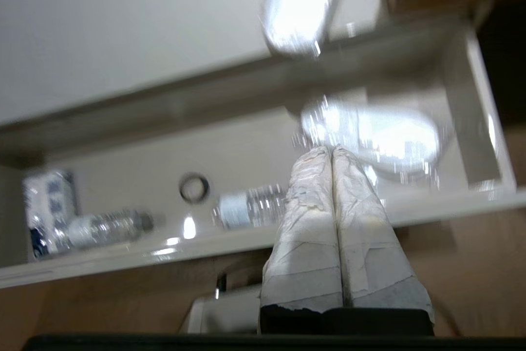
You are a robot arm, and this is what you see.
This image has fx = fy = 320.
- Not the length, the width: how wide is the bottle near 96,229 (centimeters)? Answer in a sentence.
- The width across the bottle near 96,229 works out to 7 centimeters.
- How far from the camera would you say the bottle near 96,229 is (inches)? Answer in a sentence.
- The bottle near 96,229 is at a depth of 27 inches.
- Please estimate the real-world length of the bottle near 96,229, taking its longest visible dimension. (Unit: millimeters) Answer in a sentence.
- Based on the photo, the length of the bottle near 96,229 is estimated at 195 millimeters.
